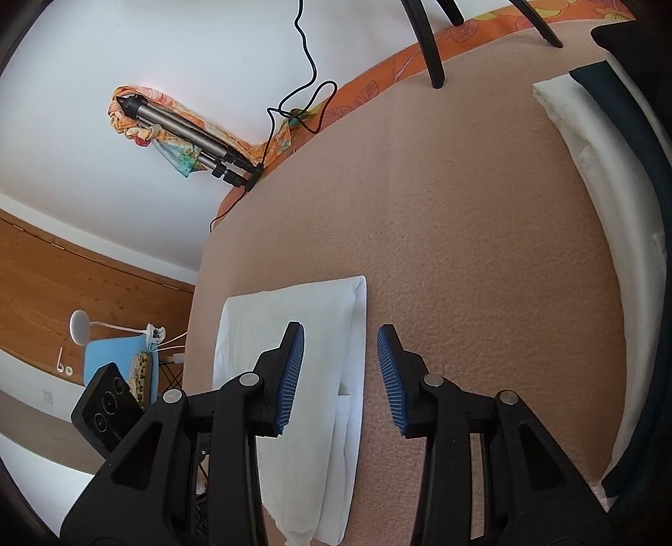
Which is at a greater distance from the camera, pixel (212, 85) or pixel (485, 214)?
Pixel (212, 85).
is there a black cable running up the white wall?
yes, a black cable loops and runs up in front of the wall.
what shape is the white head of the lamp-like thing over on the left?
round, like a disc
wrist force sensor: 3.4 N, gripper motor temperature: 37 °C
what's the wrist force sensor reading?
the wrist force sensor reads 3.4 N.
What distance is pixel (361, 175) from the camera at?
About 20.8 cm.
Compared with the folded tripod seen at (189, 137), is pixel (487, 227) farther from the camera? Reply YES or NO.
NO.
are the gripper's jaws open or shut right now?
they're open, with a clear gap between them.
